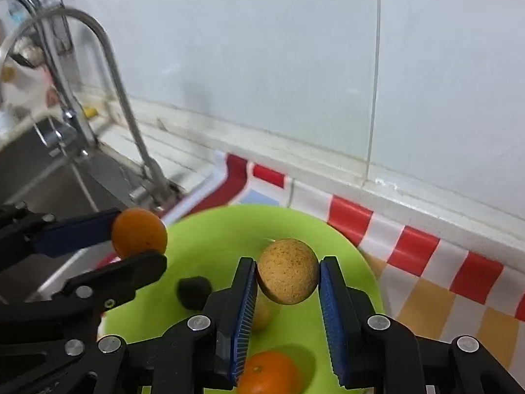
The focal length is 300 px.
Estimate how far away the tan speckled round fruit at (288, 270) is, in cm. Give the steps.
Physical size ≈ 2.7 cm
Endpoints: (284, 238), (293, 305)
Size in pixels = sqrt((293 - 284)^2 + (305 - 238)^2) = 68 px
Distance = focal length * physical size / size in pixels = 300 * 2.7 / 68 = 11.9 cm
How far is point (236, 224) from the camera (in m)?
0.274
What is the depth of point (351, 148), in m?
0.261
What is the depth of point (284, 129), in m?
0.294
